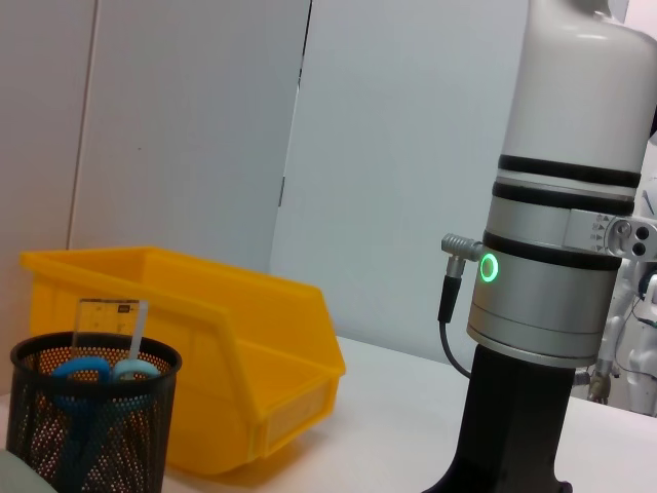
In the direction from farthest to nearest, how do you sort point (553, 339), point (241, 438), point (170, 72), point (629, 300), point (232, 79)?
1. point (629, 300)
2. point (232, 79)
3. point (170, 72)
4. point (241, 438)
5. point (553, 339)

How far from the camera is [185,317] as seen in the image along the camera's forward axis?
1.336 feet

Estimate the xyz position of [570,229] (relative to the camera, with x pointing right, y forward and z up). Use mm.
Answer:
(101, 255, 8)

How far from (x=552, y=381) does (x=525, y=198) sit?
0.08 m

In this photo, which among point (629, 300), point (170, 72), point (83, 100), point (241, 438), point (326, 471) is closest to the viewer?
point (241, 438)

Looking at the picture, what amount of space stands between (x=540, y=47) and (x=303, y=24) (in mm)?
656

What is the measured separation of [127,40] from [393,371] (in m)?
0.45

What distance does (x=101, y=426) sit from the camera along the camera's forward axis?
30.3 centimetres

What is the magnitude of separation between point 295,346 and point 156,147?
9.99 inches

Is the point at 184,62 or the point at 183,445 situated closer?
the point at 183,445

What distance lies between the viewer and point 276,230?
0.91 m

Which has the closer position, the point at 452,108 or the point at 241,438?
the point at 241,438

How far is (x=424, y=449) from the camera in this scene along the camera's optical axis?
1.738ft

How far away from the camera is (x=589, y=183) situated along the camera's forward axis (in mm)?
252

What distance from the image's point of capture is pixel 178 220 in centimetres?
68.2

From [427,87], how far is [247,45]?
240mm

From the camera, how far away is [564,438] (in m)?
0.61

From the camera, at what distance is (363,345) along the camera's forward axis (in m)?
0.83

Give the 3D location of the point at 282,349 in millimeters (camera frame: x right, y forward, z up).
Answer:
(-33, 521, -84)

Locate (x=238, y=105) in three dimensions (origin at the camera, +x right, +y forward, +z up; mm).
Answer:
(-99, 749, 172)

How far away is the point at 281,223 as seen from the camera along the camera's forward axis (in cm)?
90.6

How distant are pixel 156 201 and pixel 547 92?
1.523ft
